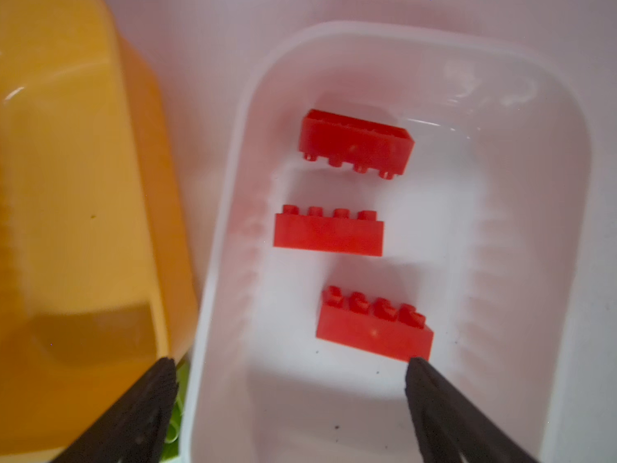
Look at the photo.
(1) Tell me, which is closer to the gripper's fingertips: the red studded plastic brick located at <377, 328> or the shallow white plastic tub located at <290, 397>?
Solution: red studded plastic brick
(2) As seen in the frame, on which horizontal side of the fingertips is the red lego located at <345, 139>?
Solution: right
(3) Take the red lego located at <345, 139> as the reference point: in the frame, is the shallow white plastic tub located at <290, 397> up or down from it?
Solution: down
